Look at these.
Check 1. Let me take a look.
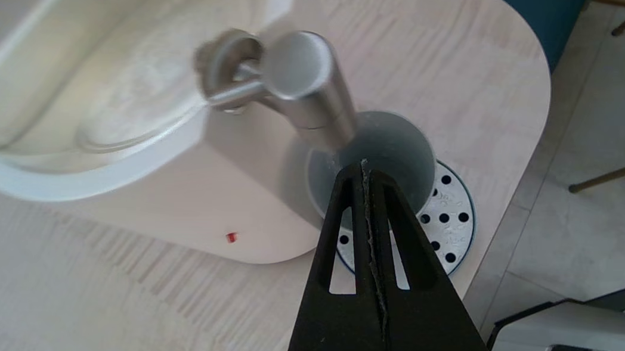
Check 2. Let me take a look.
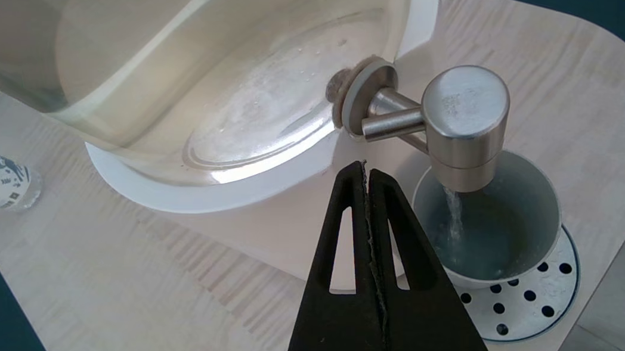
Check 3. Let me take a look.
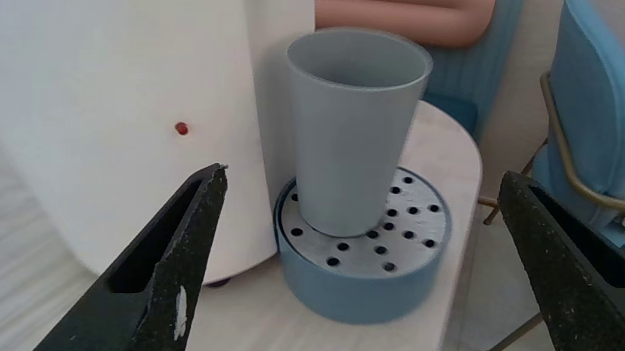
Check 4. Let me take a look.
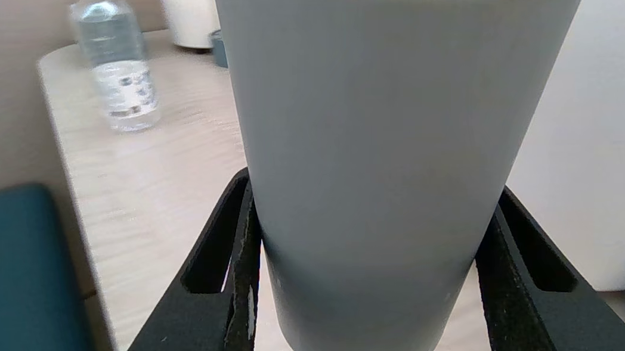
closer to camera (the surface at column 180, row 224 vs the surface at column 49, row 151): The surface at column 180, row 224.
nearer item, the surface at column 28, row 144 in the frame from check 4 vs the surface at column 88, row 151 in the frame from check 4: The surface at column 88, row 151 in the frame from check 4.
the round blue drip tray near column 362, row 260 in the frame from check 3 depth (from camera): 25.2cm.
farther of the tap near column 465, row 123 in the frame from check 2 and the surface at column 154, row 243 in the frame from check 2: The surface at column 154, row 243 in the frame from check 2.
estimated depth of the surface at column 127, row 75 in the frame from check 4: 53.6cm.
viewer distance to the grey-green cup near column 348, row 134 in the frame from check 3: 21.3cm.
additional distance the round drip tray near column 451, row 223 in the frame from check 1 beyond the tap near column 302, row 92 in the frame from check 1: 18.8cm.
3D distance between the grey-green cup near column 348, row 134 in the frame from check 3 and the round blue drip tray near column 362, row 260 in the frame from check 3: 8.8cm.
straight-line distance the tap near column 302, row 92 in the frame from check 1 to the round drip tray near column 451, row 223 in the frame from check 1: 23.3cm.
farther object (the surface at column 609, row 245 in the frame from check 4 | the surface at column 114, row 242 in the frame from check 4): The surface at column 114, row 242 in the frame from check 4.
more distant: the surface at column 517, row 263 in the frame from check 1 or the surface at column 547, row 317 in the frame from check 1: The surface at column 517, row 263 in the frame from check 1.
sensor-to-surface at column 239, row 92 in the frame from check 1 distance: 15.8cm.
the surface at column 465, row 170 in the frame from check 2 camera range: 13.5cm.
